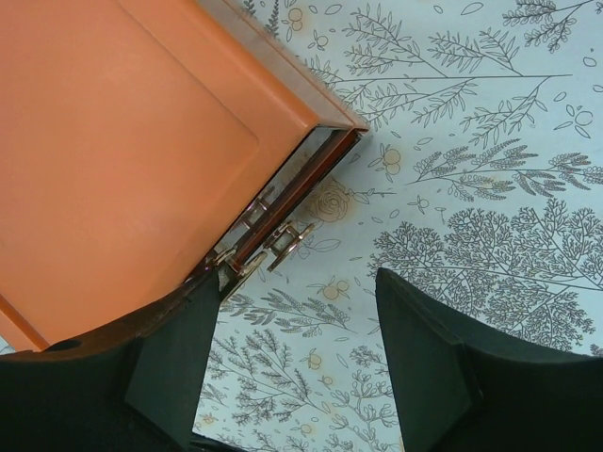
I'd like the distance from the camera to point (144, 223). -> roughly 129 millimeters
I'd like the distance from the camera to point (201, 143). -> roughly 116 millimeters
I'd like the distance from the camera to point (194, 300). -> roughly 112 millimeters
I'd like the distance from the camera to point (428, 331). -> roughly 88 millimeters
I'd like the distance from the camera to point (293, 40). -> roughly 238 millimeters
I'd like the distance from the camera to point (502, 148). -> roughly 220 millimeters
